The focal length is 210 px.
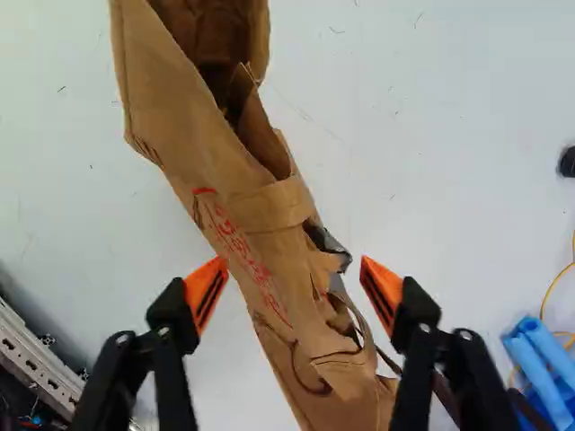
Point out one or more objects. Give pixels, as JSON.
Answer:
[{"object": "bag", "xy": [256, 215]}]

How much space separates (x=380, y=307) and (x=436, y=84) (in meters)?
0.431

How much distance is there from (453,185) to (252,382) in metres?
0.637

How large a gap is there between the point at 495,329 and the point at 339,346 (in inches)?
29.16

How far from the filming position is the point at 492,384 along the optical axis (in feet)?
0.292

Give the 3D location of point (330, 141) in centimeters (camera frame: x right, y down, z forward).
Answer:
(6.2, -14.8, 38.2)

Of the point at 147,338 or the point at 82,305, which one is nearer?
the point at 147,338

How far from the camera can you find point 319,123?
0.371 m

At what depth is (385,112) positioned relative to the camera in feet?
1.245

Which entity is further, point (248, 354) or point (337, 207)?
point (248, 354)

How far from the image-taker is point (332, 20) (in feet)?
1.079

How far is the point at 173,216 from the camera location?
383mm

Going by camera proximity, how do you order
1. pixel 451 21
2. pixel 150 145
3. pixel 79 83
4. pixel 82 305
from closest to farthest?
pixel 150 145 < pixel 79 83 < pixel 451 21 < pixel 82 305

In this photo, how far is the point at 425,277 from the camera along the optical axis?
498 mm

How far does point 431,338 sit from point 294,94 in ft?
1.220

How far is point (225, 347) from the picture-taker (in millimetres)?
480

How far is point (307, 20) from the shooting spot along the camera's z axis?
0.325 metres

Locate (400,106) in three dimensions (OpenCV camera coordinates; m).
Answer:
(0.187, -0.210, 0.380)
